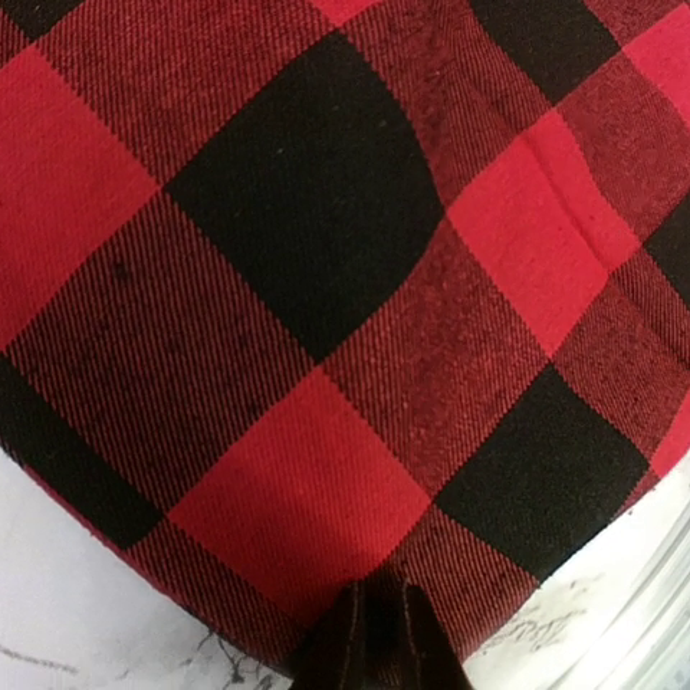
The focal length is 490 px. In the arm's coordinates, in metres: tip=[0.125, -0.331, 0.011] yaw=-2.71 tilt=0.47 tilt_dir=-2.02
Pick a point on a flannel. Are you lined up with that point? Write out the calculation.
Flannel: at (331, 293)
Where the gripper would land: (381, 606)
Offset right in the image ≈ -0.008 m
Offset up in the image ≈ 0.064 m
Image right, in the arm's axes = (cos(yaw), sin(yaw)) = (cos(-2.71), sin(-2.71)) = (-0.908, -0.418)
Image up, in the arm's axes = (-sin(yaw), cos(yaw)) = (0.418, -0.908)
Move = offset right × image right + offset up × image up = -0.008 × (-0.908, -0.418) + 0.064 × (0.418, -0.908) = (0.034, -0.055) m
Target = tip + move = (0.125, -0.331) + (0.034, -0.055) = (0.159, -0.386) m
Distance to move = √(0.034² + (-0.055)²) = 0.065 m
Lined up (within 0.02 m)? 0.065 ≥ 0.02, so no
